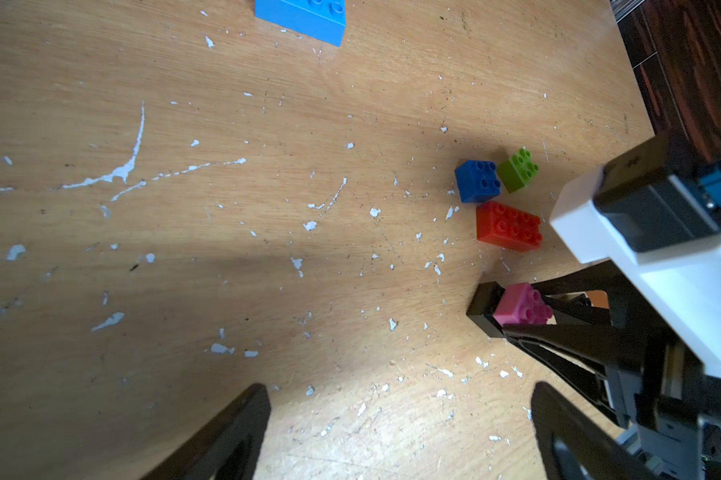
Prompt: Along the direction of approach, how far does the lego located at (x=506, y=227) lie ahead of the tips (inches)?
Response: Roughly 6.2 in.

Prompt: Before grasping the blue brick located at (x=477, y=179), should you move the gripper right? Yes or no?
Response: yes

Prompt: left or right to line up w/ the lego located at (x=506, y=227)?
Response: That's right.

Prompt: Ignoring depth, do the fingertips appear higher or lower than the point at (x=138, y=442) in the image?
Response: The fingertips are higher in the image.

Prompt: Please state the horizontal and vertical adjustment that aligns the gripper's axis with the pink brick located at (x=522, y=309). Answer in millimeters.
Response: The sideways and vertical offset from the gripper's axis to the pink brick located at (x=522, y=309) is 90 mm to the right and 36 mm down.

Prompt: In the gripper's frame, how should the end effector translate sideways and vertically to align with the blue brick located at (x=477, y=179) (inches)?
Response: The in-plane displacement from the gripper axis to the blue brick located at (x=477, y=179) amounts to 3.0 in to the right and 1.0 in up.

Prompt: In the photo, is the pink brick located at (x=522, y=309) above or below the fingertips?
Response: The pink brick located at (x=522, y=309) appears above the fingertips in the photo.

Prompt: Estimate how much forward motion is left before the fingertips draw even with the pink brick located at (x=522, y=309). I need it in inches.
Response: The pink brick located at (x=522, y=309) is 3.4 in ahead.

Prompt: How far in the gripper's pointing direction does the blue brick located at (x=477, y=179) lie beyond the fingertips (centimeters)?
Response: That'd be 17.8 cm.

